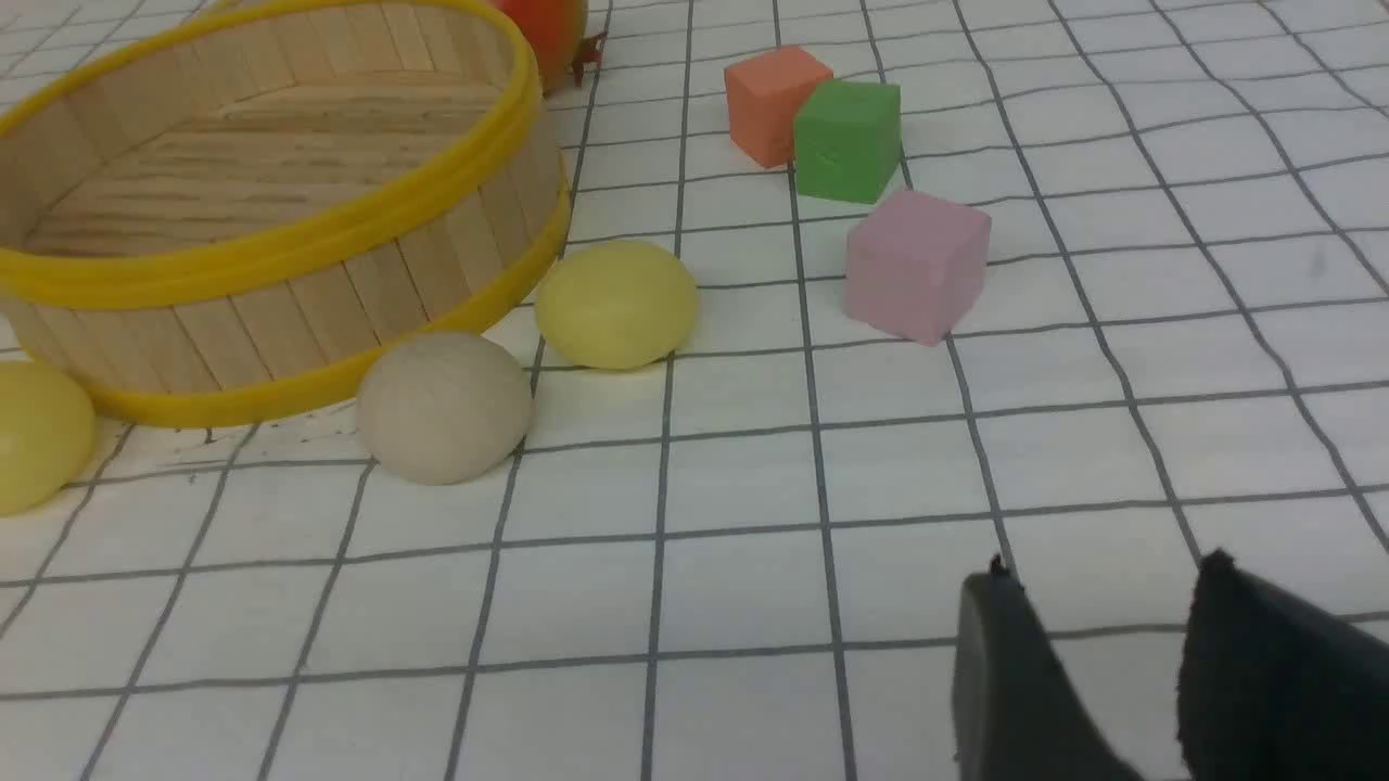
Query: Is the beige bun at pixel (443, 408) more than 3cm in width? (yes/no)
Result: Yes.
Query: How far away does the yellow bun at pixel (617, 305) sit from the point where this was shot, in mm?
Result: I'd estimate 317mm.
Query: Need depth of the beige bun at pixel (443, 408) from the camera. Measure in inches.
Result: 11.5in from the camera.
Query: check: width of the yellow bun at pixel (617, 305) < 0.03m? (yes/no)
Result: No.
